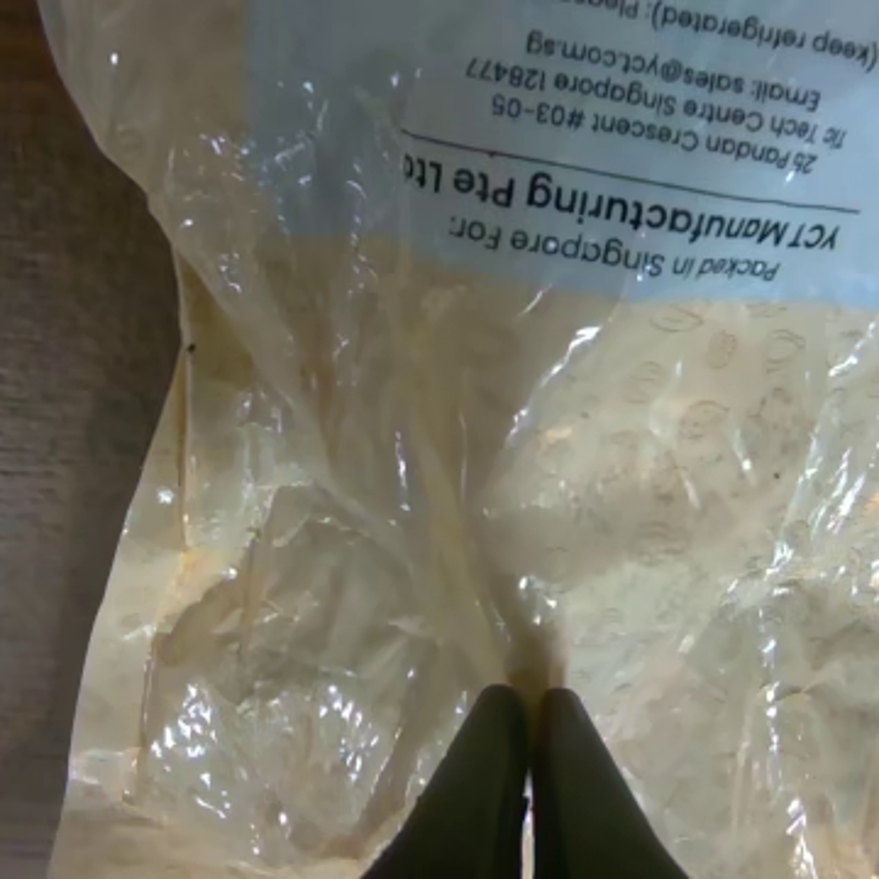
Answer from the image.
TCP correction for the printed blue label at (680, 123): 1.8 cm right and 6.6 cm up
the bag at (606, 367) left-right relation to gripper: right
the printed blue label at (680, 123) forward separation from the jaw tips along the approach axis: 2.8 cm
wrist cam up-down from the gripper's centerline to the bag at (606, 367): 3.6 cm up
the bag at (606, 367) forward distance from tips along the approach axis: 2.8 cm
